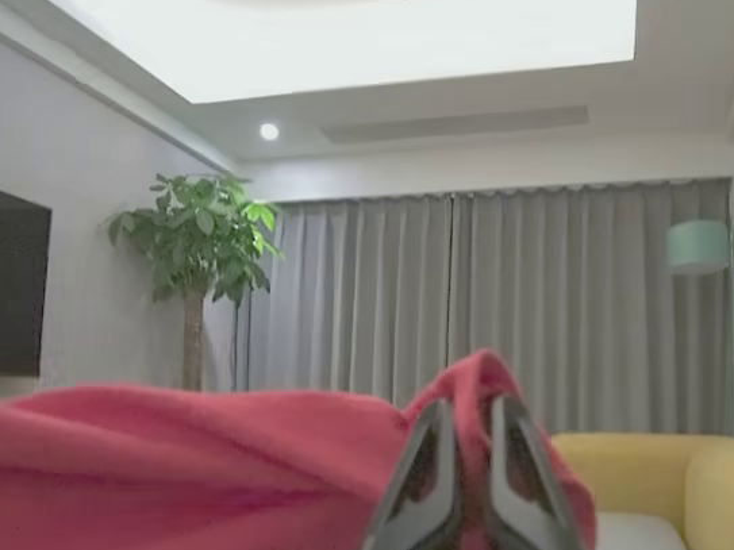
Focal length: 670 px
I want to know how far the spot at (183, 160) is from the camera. 3.95 m or so.
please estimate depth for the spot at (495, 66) That's 3.19 m.
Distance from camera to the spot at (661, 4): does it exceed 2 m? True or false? True.
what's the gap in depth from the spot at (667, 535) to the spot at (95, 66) The spot at (95, 66) sits 1.35 m further back.
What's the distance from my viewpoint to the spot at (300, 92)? Roughly 3.53 m.
